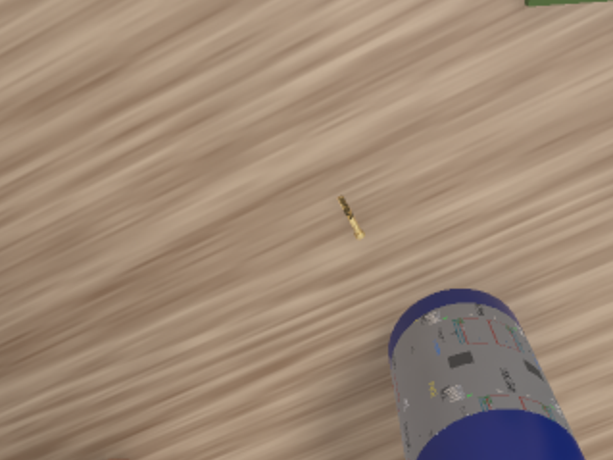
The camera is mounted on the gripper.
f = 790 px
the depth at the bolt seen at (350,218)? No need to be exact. About 346 mm.
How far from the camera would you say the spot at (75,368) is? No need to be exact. About 379 mm.
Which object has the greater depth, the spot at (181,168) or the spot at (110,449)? The spot at (110,449).
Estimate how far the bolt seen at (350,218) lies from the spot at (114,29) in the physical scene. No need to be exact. About 122 mm.
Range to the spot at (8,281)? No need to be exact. About 362 mm.
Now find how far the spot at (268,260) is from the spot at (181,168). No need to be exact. About 56 mm.
